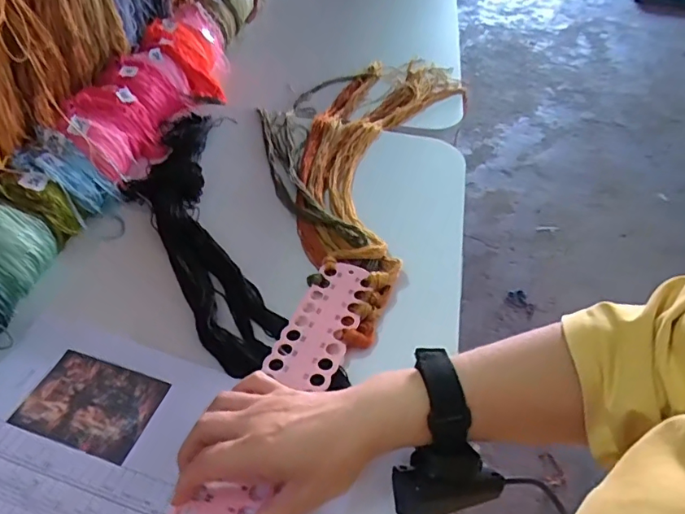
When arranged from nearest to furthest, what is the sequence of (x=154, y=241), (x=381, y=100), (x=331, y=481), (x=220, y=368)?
(x=331, y=481) < (x=220, y=368) < (x=154, y=241) < (x=381, y=100)

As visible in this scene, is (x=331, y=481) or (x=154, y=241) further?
(x=154, y=241)

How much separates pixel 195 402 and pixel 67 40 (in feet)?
1.358

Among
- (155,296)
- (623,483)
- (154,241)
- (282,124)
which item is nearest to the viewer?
(623,483)

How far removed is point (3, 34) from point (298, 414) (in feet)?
1.377

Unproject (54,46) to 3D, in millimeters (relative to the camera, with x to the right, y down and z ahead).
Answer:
(-286, -208, 511)

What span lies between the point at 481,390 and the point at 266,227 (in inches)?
14.50

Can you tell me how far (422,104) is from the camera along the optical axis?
78.4 centimetres

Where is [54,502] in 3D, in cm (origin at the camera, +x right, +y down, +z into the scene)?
(-18.9, 16.2, 33.9)

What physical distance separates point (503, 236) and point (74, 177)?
6.399 feet

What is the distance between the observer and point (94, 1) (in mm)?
597

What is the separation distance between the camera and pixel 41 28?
49.0cm

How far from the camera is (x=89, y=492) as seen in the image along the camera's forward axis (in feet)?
1.134

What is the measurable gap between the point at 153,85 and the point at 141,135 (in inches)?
3.22

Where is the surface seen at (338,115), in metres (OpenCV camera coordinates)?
(-0.006, -0.200, 0.732)

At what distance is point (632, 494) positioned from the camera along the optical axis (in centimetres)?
22.0

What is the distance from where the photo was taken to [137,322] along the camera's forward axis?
1.453ft

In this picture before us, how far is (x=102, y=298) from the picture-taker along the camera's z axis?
0.459 meters

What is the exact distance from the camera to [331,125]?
2.278 feet

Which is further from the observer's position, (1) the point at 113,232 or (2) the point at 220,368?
(1) the point at 113,232

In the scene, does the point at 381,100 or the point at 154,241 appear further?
the point at 381,100

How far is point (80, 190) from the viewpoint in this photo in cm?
51.7

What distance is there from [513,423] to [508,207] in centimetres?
218.6
